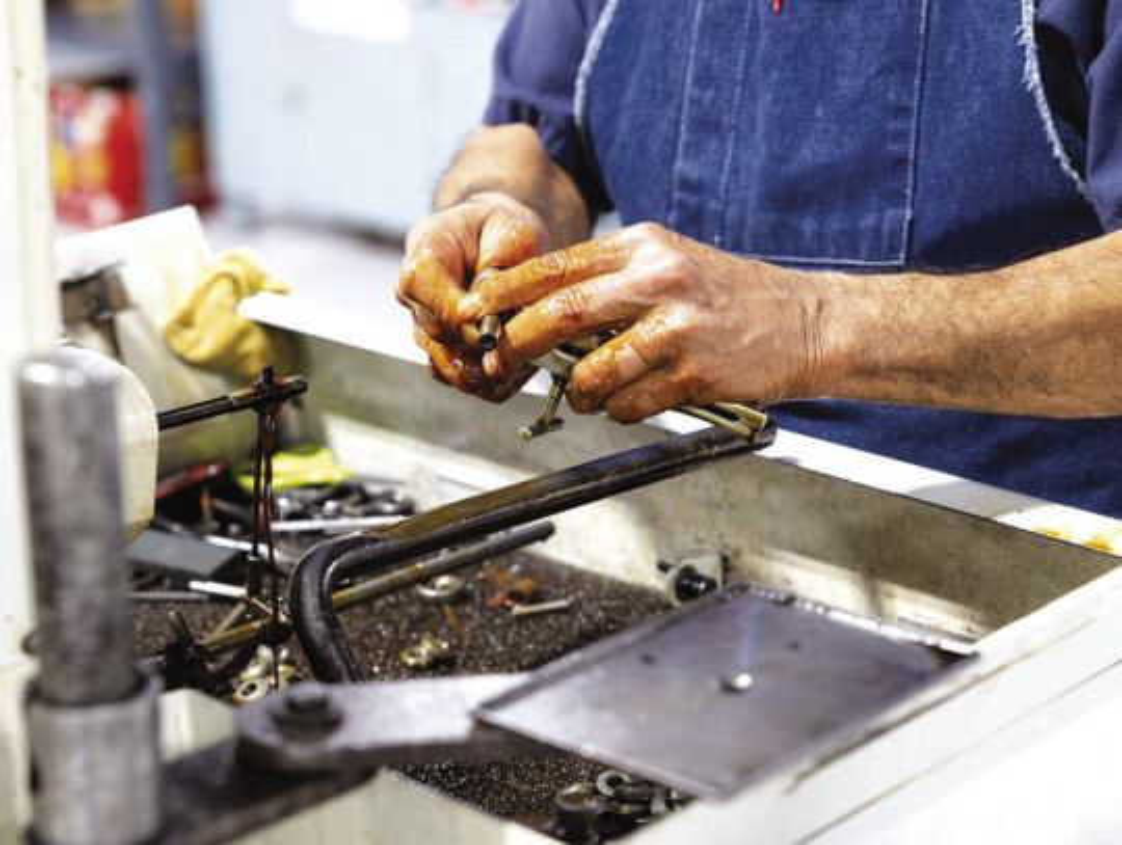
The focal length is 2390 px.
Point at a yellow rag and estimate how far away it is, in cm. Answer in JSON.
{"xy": [223, 324], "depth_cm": 157.5}
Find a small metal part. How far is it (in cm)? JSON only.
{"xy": [375, 725], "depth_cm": 96.1}
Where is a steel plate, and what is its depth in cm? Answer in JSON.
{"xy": [701, 694], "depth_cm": 99.3}
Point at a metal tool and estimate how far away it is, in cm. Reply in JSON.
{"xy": [472, 528], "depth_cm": 122.3}
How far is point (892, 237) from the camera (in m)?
1.51
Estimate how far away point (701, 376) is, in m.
1.28
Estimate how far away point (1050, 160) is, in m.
1.46
